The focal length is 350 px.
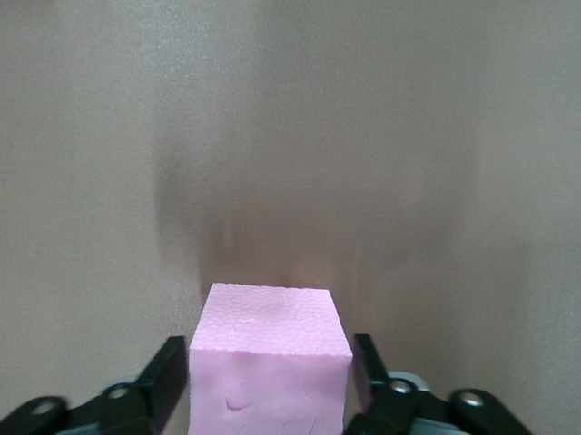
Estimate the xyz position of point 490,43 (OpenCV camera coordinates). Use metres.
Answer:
(0.093, -0.082, 0.163)

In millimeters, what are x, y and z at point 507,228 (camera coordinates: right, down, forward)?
(113, 5, 184)

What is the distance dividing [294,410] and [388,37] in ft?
0.525

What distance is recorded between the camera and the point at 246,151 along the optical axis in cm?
16.5

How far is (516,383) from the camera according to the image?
0.675ft

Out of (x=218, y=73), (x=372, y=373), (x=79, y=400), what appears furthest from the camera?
(x=79, y=400)

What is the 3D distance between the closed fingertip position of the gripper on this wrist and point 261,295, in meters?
0.024

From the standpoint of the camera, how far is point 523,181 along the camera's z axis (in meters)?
0.179

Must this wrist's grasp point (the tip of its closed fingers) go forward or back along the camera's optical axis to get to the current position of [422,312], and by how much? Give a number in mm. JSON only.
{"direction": "forward", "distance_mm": 27}

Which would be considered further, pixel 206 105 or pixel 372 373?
pixel 206 105

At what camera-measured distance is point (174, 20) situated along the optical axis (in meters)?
0.151

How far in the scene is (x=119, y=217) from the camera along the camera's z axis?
0.167 meters

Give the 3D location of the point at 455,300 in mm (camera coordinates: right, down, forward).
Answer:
(89, 45, 190)

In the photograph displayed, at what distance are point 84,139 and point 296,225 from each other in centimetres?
10.6

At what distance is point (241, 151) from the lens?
16.5 cm

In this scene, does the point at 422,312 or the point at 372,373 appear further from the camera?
the point at 422,312

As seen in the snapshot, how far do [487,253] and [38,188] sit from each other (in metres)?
0.225

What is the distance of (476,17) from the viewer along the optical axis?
6.30 inches

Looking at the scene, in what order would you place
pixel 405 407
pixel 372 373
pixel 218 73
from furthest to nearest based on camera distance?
1. pixel 218 73
2. pixel 372 373
3. pixel 405 407

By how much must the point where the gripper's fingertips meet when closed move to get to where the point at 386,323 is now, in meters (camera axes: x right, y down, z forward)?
(0.061, -0.003, 0.026)

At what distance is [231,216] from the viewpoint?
0.171 m

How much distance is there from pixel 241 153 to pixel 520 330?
18.3 cm

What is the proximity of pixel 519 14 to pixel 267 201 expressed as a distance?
0.146m

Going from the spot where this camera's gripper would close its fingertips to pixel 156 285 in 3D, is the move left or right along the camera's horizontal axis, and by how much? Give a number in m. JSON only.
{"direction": "left", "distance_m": 0.057}

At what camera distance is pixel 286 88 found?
0.161 meters

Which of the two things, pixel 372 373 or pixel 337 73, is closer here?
pixel 372 373

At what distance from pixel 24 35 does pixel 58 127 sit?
1.52 inches
